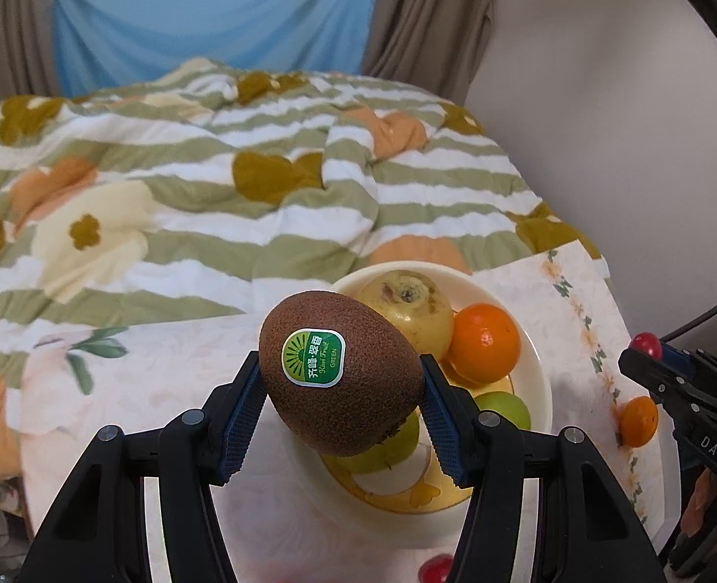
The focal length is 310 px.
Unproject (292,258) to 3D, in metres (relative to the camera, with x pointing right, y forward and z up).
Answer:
(-0.090, 0.410, 0.045)

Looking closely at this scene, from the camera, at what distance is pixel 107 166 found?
1.508 ft

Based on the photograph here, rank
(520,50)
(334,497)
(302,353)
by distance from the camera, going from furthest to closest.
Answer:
1. (520,50)
2. (334,497)
3. (302,353)

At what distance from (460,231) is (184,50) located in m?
1.204

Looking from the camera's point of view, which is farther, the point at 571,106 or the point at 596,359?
the point at 571,106

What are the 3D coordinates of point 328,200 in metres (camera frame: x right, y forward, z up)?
(-0.045, 0.461, 0.141)

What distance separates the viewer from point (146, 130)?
494mm

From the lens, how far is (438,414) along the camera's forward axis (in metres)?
0.084

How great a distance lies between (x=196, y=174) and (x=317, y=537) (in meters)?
0.568

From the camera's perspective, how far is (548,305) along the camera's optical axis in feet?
0.956

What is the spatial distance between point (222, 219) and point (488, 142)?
2.579 ft

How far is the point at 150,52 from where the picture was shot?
2.296 ft

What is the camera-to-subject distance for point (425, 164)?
0.698m

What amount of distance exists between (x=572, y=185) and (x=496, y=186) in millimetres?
312

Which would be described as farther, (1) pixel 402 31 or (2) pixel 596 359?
(1) pixel 402 31

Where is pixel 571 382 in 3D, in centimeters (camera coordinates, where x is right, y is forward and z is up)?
(21.6, 24.6, -9.3)

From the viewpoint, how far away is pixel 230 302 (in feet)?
1.283

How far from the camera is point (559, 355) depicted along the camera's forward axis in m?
0.260

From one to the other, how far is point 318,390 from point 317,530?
0.140 meters

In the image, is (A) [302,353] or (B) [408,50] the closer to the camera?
(A) [302,353]

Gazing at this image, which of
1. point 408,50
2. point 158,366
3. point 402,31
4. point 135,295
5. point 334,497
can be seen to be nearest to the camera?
point 334,497

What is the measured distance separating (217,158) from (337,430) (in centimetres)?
56.0

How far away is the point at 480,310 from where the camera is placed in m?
0.201
